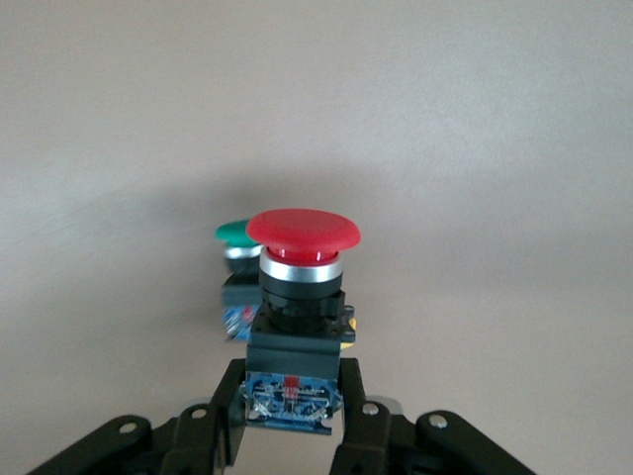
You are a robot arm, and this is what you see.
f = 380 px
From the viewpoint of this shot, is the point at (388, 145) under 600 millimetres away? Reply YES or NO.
YES
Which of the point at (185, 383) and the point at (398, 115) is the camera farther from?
the point at (185, 383)
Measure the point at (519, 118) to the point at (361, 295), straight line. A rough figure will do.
158 millimetres
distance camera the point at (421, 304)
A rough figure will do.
277 millimetres
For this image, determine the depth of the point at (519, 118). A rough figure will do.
247 millimetres
